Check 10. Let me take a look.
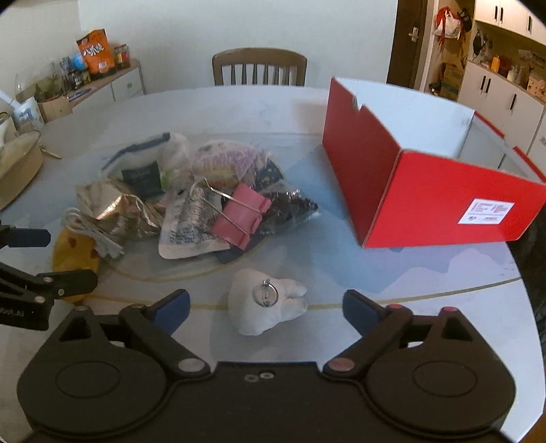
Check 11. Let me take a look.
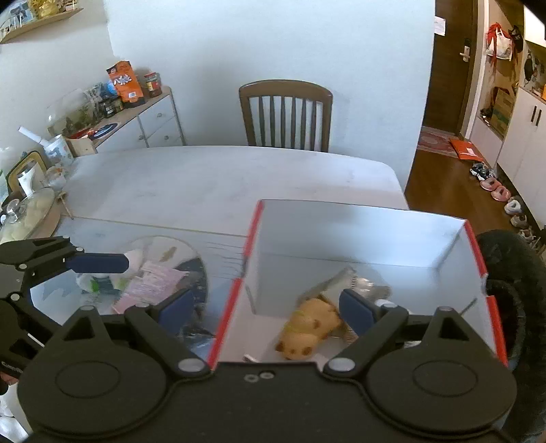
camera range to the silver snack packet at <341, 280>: 28 centimetres
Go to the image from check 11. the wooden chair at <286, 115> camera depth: 105 centimetres
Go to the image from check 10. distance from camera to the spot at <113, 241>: 22 centimetres
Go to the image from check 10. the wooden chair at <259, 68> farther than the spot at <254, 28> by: 18 centimetres
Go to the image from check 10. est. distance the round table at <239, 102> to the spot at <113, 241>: 38 centimetres
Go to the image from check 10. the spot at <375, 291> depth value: 20 centimetres
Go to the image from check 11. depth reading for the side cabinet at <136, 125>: 88 centimetres
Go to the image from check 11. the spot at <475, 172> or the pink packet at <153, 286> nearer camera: the pink packet at <153, 286>
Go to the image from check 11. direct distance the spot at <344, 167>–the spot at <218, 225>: 28 centimetres
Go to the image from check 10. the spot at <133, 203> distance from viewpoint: 23 centimetres
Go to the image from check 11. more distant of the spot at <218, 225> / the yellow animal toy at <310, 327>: the spot at <218, 225>
